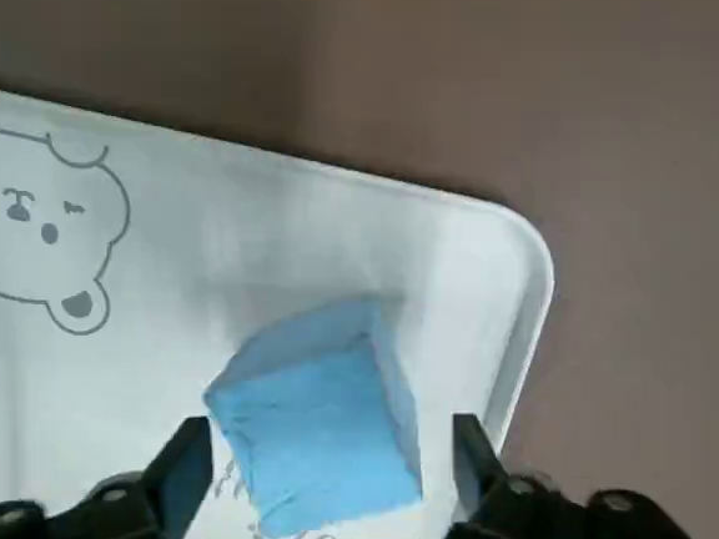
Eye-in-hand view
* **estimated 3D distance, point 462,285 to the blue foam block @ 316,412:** 8.3cm
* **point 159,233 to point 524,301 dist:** 15.6cm
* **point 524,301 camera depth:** 19.6cm
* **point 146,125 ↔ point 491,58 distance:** 13.8cm
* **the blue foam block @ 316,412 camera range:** 14.9cm
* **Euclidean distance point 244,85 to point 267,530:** 16.2cm
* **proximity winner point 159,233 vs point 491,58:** point 491,58
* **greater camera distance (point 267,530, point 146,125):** point 146,125
